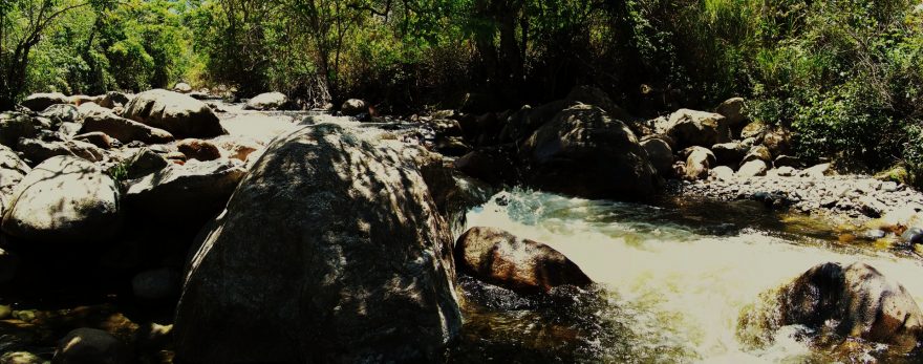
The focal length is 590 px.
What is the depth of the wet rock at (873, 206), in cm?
755.5
